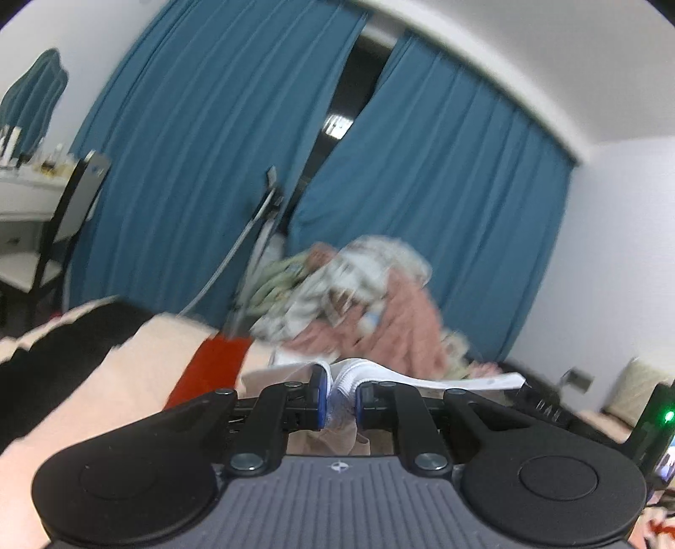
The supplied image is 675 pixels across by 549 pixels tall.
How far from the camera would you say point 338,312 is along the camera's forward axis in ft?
4.28

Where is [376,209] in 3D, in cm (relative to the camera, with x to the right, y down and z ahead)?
(21.5, -47.5, 172.9)

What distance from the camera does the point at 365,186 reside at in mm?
1681

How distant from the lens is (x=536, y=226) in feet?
6.49

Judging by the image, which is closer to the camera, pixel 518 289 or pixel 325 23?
pixel 325 23

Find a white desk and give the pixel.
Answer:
(25, 199)

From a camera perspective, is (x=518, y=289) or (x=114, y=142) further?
(x=518, y=289)

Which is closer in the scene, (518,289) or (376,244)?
(376,244)

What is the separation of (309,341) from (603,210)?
7.167 feet

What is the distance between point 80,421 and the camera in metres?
0.24

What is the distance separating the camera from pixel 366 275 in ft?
4.38

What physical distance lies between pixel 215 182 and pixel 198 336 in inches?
46.88

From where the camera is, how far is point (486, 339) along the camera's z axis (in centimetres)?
209.0

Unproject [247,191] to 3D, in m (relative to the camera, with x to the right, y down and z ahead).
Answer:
(-0.471, -0.539, 1.556)

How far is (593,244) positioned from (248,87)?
240.3 centimetres

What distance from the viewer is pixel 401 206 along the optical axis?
1762mm

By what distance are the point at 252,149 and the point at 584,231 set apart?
2271 millimetres

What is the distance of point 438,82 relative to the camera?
164.1 cm
